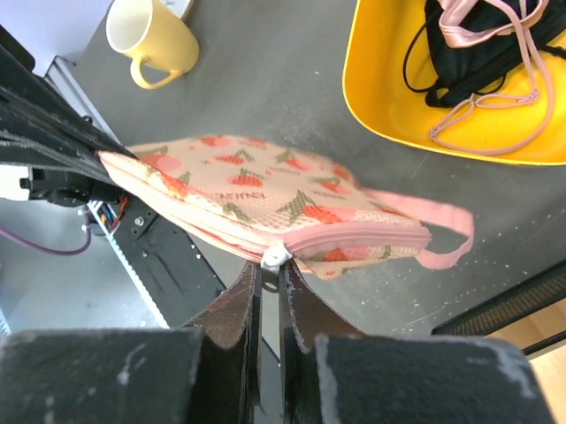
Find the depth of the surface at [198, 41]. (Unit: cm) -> 51
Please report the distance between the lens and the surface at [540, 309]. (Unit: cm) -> 25
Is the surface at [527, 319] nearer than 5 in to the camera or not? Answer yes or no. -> No
